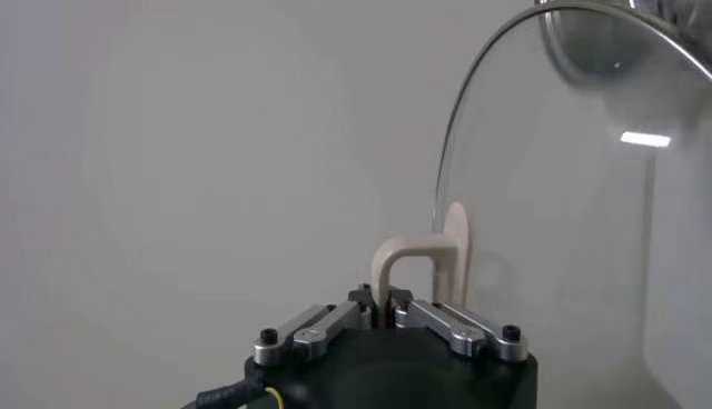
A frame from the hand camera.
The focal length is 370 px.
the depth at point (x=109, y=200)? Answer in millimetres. 692 mm
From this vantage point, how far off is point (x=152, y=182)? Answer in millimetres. 676 mm
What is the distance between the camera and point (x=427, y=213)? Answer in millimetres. 606 mm
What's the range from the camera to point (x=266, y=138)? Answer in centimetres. 62.1 cm
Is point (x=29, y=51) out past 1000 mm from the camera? No
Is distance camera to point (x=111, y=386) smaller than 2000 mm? Yes
